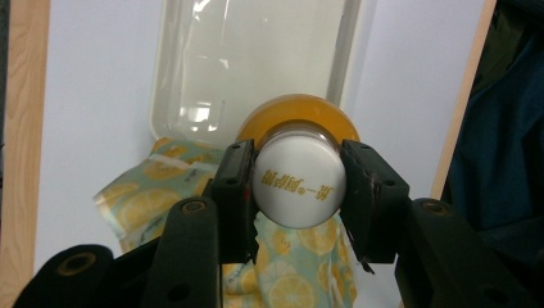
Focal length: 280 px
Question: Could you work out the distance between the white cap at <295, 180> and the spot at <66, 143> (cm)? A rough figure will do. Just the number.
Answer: 39

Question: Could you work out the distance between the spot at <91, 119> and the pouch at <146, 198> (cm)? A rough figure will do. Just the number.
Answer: 21

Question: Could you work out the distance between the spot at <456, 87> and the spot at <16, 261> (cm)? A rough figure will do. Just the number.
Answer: 65

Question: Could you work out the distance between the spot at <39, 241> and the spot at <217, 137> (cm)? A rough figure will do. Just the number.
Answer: 30

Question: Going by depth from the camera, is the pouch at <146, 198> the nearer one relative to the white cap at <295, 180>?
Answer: no

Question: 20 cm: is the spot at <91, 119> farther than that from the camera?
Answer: yes

